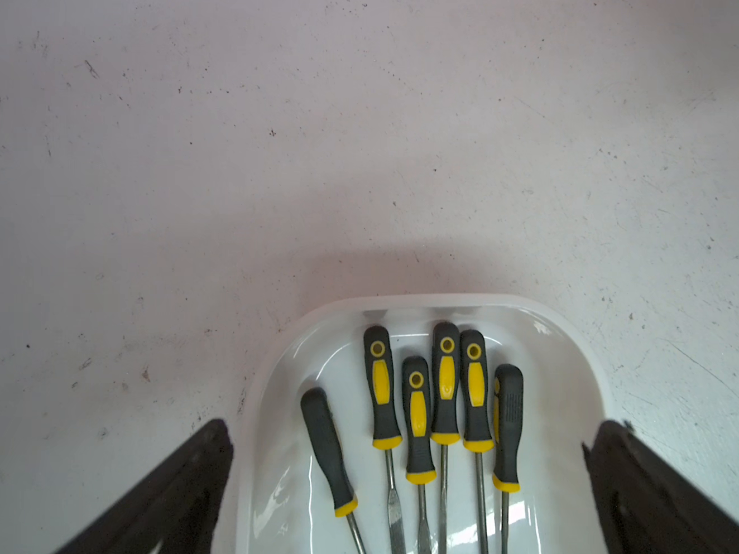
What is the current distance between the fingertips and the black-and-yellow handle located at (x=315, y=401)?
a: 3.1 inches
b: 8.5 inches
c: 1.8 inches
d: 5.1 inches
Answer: d
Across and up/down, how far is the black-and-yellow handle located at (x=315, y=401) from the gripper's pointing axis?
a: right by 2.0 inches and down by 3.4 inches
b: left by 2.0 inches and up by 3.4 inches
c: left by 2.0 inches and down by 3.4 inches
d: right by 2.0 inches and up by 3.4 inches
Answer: c
